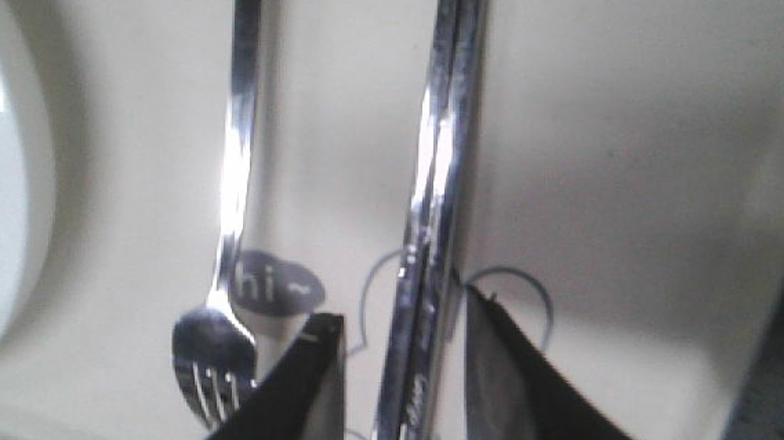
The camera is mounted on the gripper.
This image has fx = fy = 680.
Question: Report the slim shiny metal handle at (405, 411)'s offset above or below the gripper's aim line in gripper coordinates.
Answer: down by 5.0 centimeters

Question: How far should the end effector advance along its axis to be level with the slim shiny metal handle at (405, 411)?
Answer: roughly 4.8 centimeters

